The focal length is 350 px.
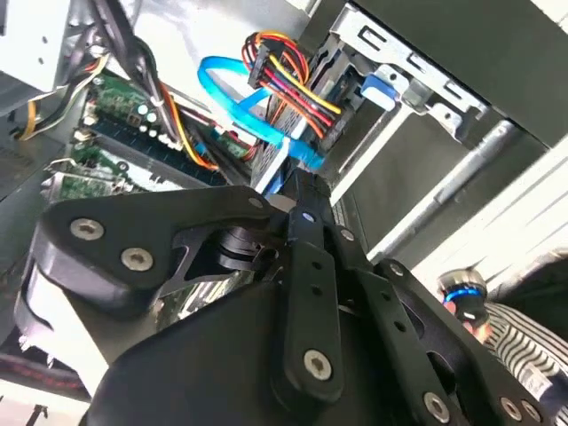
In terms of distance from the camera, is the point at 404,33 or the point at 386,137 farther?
the point at 386,137

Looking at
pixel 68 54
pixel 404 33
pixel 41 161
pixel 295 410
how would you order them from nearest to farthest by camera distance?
pixel 295 410, pixel 404 33, pixel 68 54, pixel 41 161

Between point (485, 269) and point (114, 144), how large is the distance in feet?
1.52

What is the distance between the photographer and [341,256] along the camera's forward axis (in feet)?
0.37

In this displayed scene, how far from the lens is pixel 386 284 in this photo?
98 mm

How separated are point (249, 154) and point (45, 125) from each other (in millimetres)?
194

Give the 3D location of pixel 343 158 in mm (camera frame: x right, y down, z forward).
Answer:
(33, -29, 194)

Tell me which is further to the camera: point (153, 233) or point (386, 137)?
point (386, 137)

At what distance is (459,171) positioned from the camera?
0.18 metres

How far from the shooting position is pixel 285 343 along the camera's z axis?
0.211ft

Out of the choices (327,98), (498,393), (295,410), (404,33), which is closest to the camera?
(295,410)

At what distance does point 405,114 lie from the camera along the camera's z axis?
0.582 feet

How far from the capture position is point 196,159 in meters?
0.30

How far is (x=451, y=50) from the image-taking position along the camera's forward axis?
0.14 m

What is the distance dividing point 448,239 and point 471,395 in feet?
0.42

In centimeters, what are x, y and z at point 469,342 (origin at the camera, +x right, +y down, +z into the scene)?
(5.1, 3.5, 9.4)

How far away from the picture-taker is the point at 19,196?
0.30m

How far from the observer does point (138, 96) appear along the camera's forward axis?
1.020 ft

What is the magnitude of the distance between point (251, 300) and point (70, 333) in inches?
1.42

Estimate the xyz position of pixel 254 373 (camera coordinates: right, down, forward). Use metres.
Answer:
(-0.005, 0.029, 0.064)

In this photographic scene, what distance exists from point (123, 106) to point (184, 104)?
0.174 ft

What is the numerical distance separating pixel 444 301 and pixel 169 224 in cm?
45.4
